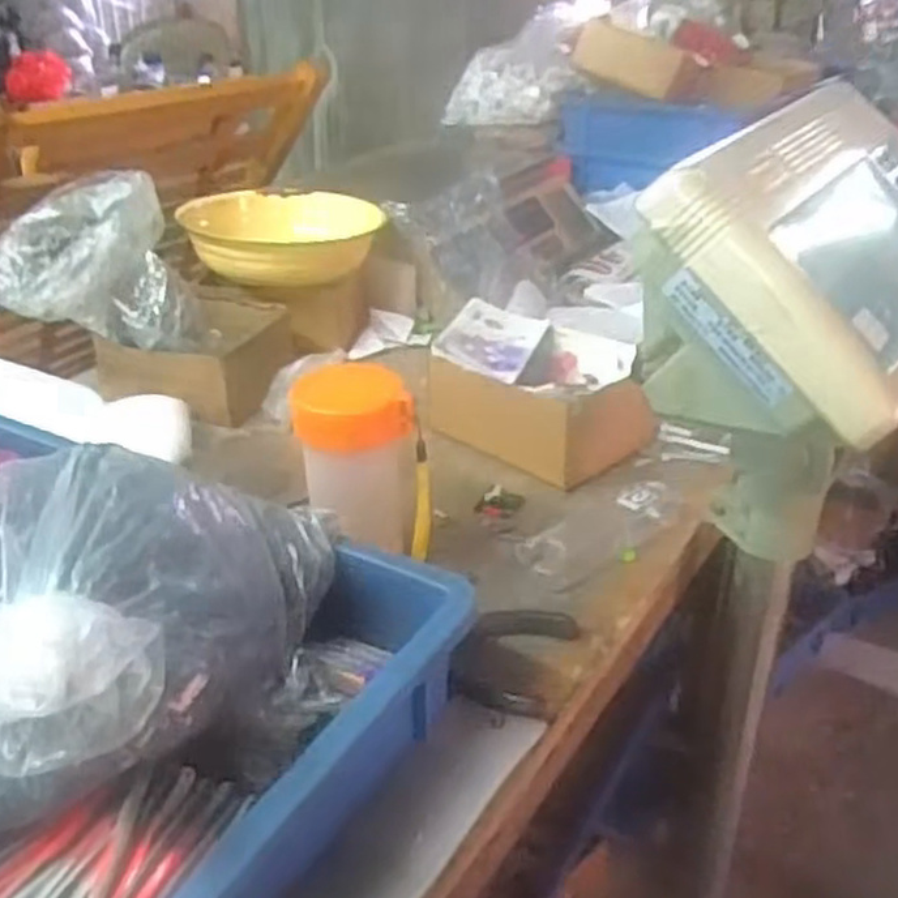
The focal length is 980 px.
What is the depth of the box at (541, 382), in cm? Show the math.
Opposite edges: (428, 366), (654, 434)
Physical span ≈ 19.1 cm
Apparent span = sqrt((654 - 428)^2 + (434 - 366)^2) = 236 px
Depth = focal length * physical span / apparent span = 980 * 19.1 / 236 = 79.3 cm
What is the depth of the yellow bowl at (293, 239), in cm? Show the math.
Opposite edges: (174, 217), (386, 221)
Physical span ≈ 21.3 cm
Apparent span = sqrt((386 - 174)^2 + (221 - 217)^2) = 212 px
Depth = focal length * physical span / apparent span = 980 * 21.3 / 212 = 98.5 cm
